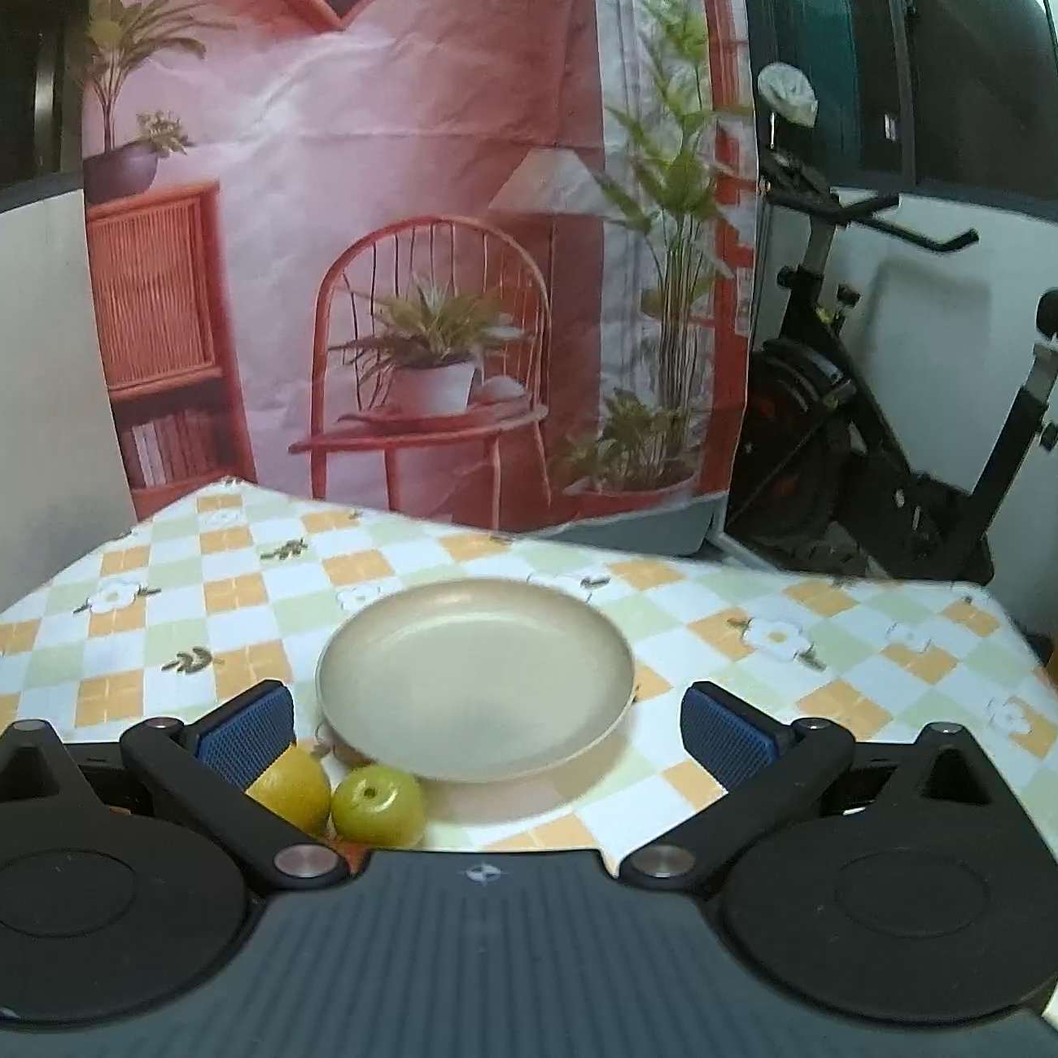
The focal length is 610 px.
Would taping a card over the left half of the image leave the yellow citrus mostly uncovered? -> no
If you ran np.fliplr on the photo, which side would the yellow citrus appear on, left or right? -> right
